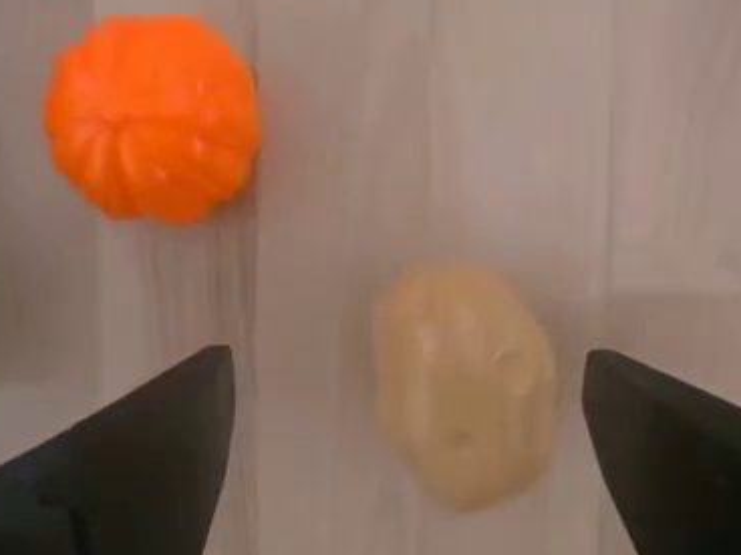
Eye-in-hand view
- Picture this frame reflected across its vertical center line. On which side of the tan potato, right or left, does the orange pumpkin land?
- Right.
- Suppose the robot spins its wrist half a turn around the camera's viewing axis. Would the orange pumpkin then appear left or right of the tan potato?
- Right.
